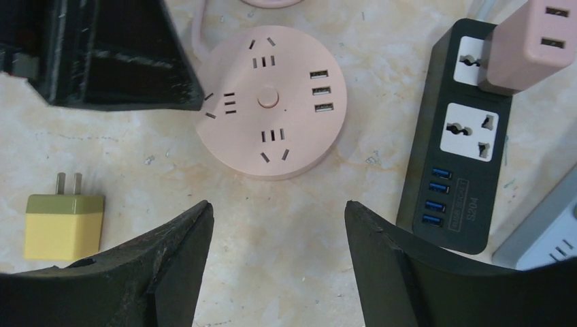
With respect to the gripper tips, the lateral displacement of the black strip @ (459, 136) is twelve centimetres right.
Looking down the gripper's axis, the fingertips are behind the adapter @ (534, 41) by seven centimetres.
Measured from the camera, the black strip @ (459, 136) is nineteen centimetres away.
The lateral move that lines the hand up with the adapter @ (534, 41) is thirteen centimetres right.
